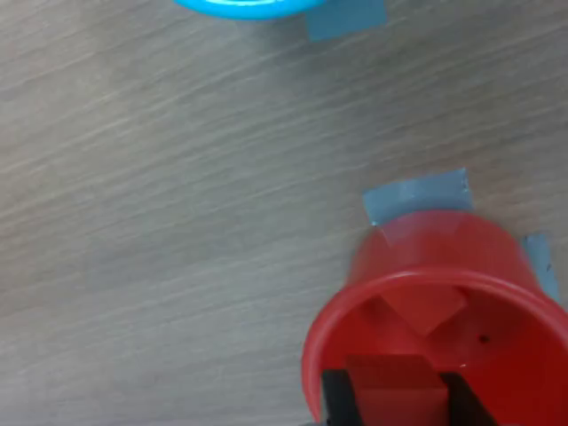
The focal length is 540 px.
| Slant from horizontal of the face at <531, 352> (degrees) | 87 deg |
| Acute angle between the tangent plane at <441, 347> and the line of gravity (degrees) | 87 deg |
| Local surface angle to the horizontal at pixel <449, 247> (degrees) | 83 deg |
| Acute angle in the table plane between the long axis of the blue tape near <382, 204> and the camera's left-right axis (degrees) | 17 deg |
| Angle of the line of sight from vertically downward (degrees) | 26 deg |
